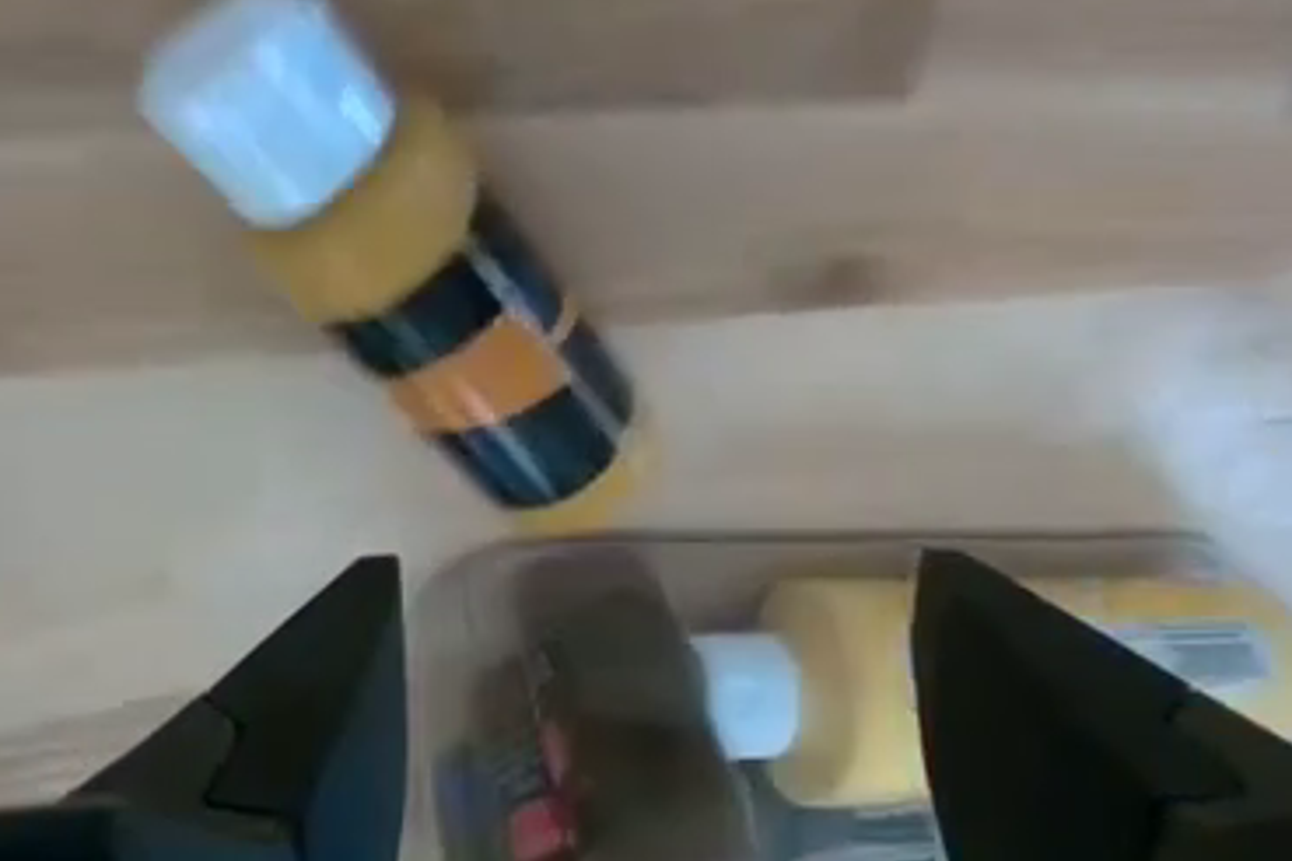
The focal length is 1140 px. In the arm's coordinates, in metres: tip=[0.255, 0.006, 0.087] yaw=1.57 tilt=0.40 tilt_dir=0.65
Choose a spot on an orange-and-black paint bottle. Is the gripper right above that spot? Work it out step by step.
Orange-and-black paint bottle: at (390, 250)
Where the gripper would land: (482, 224)
Error right in the image: about -0.014 m
Error up in the image: about 0.000 m
Image right, in the arm's axes = (cos(yaw), sin(yaw)) = (cos(1.57), sin(1.57)) = (0.001, 1.000)
Image up, in the arm's axes = (-sin(yaw), cos(yaw)) = (-1.000, 0.001)
Move = error right * image right + error up * image up = -0.014 * (0.001, 1.000) + 0.000 * (-1.000, 0.001) = (0.000, -0.014) m
Goal = tip + move = (0.255, 0.006) + (0.000, -0.014) = (0.255, -0.008) m
Length of the move = sqrt(0.000^2 + (-0.014)^2) = 0.014 m
Lined up (within 0.02 m)? 0.014 < 0.02, so yes
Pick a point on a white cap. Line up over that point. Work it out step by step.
White cap: at (267, 99)
Where the gripper would land: (482, 224)
Error right in the image: about -0.028 m
Error up in the image: about 0.023 m
Image right, in the arm's axes = (cos(yaw), sin(yaw)) = (cos(1.57), sin(1.57)) = (0.001, 1.000)
Image up, in the arm's axes = (-sin(yaw), cos(yaw)) = (-1.000, 0.001)
Move = error right * image right + error up * image up = -0.028 * (0.001, 1.000) + 0.023 * (-1.000, 0.001) = (-0.023, -0.028) m
Goal = tip + move = (0.255, 0.006) + (-0.023, -0.028) = (0.232, -0.022) m
Length of the move = sqrt((-0.023)^2 + (-0.028)^2) = 0.036 m
Lined up before moving (within 0.02 m)? 0.036 >= 0.02, so no
